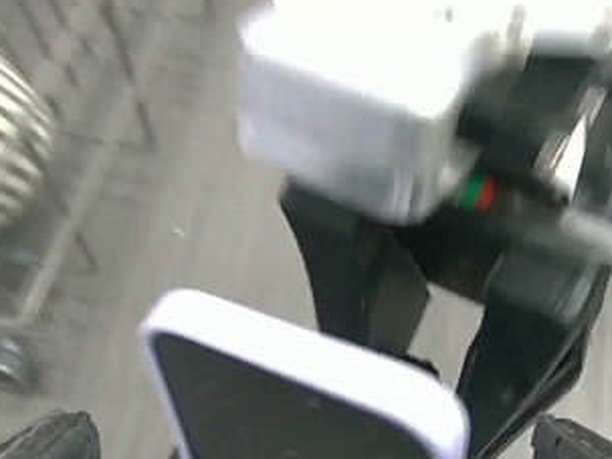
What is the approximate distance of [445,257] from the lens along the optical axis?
0.723 ft

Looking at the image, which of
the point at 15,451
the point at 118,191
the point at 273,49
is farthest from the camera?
the point at 118,191

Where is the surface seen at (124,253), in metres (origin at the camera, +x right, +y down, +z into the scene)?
(-0.110, 0.016, 0.487)

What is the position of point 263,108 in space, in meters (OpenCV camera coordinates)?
(-0.007, -0.021, 0.147)

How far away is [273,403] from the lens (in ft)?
0.541

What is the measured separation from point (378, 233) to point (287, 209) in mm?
25

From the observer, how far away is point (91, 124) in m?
0.542

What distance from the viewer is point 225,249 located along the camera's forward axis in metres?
0.486

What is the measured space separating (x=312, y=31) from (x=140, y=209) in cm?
38.5

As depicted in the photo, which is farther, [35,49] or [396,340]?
[35,49]

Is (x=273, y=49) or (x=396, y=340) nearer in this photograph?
(x=273, y=49)

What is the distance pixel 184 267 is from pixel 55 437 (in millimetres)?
357

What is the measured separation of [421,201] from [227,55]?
0.457 metres

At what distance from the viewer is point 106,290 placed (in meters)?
0.472

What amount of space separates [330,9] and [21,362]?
0.332 m

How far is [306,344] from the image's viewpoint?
6.17 inches

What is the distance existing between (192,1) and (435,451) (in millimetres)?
517

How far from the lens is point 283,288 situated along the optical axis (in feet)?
1.539

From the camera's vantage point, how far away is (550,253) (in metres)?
0.172

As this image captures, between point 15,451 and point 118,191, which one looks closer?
point 15,451

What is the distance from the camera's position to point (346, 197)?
0.494 feet

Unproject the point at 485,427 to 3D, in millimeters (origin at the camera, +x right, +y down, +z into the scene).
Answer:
(49, 54, 210)

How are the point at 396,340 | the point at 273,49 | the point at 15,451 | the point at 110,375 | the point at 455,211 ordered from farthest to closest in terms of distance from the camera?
the point at 110,375
the point at 396,340
the point at 455,211
the point at 273,49
the point at 15,451
